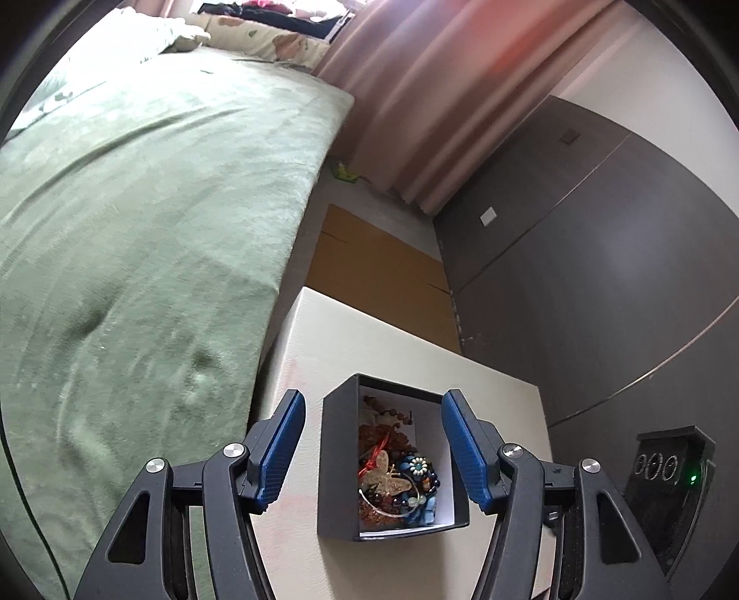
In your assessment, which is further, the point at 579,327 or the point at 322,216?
the point at 322,216

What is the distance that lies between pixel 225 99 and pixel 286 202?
429mm

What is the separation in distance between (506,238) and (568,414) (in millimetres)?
764

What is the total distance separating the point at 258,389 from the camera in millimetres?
235

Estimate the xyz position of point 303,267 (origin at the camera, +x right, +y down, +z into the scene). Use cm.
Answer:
(-22.3, -17.7, 90.8)

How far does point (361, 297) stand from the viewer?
38.68 inches

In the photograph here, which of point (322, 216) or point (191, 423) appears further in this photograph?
point (322, 216)

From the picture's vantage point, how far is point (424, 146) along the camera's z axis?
4.094 feet

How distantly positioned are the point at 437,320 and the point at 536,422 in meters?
0.779

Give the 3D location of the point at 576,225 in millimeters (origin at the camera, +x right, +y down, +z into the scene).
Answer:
(721, -337, 766)

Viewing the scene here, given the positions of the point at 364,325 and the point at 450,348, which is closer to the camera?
the point at 364,325

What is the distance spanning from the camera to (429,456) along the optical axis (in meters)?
0.229

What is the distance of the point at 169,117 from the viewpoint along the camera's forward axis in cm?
31.0

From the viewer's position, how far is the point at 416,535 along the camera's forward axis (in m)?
0.142

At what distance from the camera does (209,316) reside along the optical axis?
208 millimetres

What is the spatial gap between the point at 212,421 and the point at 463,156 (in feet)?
5.224

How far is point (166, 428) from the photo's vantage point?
0.145 meters
